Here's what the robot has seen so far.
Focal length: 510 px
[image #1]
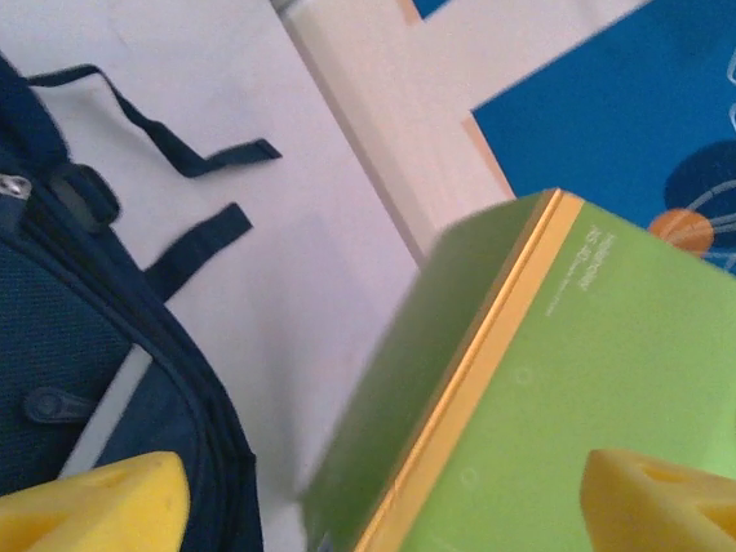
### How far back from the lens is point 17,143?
about 24.3 centimeters

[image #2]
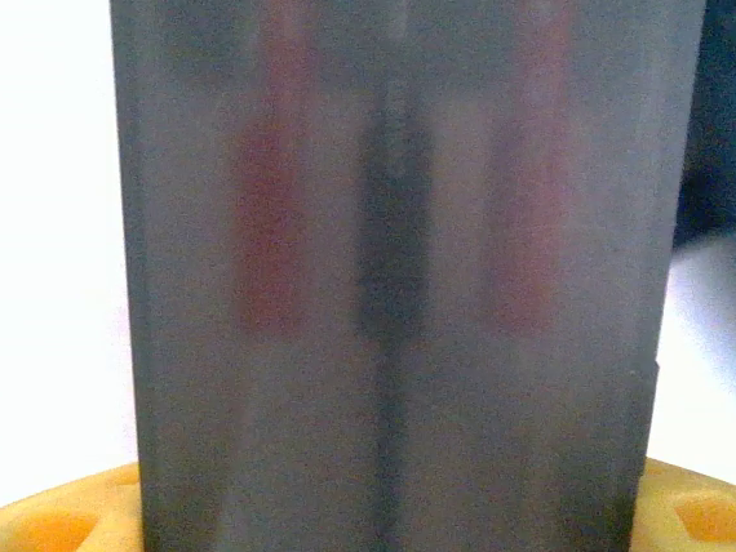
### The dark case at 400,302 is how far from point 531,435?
about 2.5 centimeters

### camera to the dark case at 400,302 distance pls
about 6.1 centimeters

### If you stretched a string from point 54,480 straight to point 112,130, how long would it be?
about 7.8 centimeters

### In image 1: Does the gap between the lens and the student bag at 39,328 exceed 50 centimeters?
nope

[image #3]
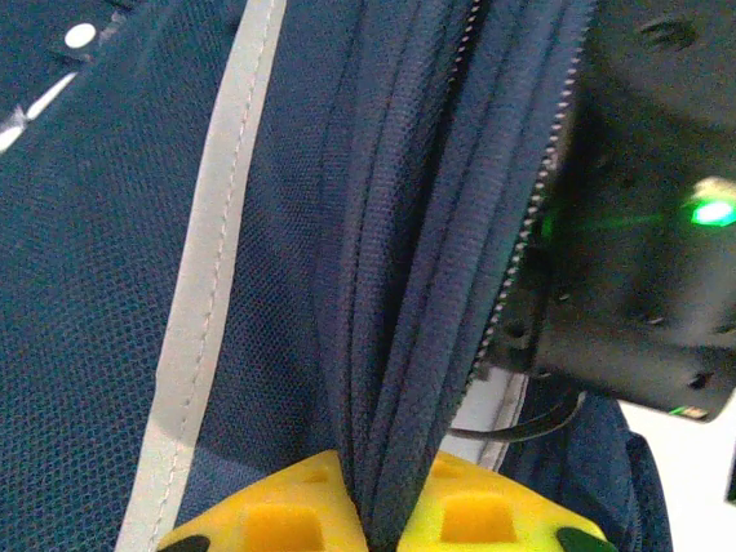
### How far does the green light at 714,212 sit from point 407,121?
about 4.1 centimeters

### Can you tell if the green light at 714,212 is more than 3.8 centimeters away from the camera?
yep

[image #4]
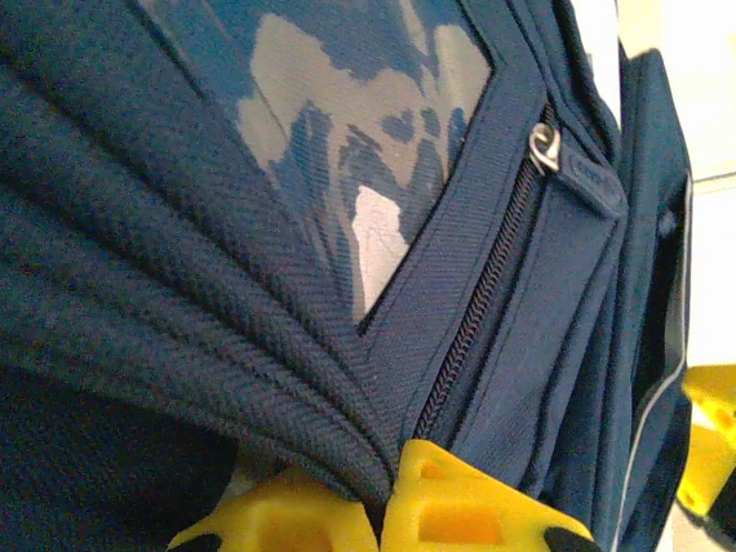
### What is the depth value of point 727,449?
about 30.7 centimeters

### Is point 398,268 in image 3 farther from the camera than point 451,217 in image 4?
nope

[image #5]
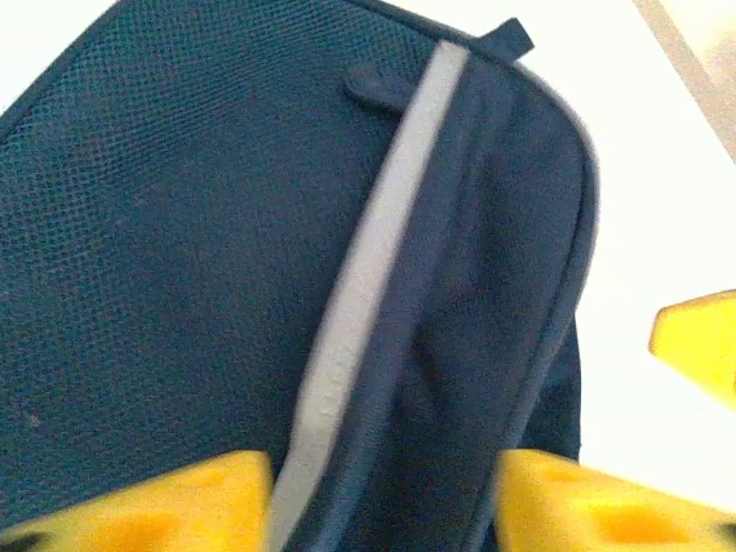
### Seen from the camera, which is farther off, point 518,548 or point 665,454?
point 665,454

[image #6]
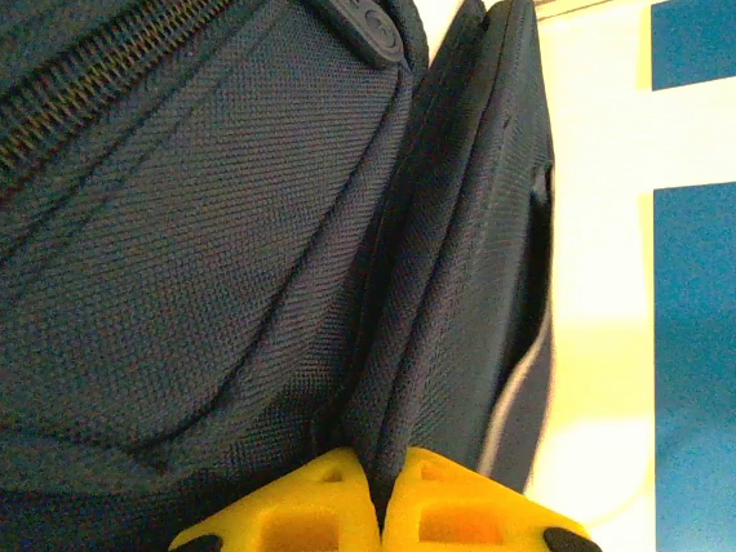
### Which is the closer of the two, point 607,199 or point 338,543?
point 338,543

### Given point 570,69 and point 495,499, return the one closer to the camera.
point 495,499

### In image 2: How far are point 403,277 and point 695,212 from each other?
about 14.8 centimeters

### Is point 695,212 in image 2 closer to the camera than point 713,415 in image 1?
yep

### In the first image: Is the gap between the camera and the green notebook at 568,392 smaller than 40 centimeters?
yep

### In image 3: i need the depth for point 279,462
about 12.1 centimeters

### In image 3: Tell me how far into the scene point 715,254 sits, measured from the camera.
about 7.0 centimeters

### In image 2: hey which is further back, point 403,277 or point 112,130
point 112,130

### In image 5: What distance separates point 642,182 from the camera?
about 36.3 centimeters

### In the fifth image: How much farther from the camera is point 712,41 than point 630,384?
about 10.5 centimeters

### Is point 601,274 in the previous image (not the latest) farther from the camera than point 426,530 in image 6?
yep

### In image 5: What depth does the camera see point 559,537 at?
about 6.4 centimeters

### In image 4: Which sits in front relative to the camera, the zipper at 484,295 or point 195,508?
point 195,508

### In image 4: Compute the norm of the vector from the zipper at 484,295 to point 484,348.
about 1.4 centimeters

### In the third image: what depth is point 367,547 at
about 6.0 centimeters

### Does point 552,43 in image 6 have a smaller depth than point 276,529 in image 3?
nope

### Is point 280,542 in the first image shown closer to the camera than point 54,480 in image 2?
nope

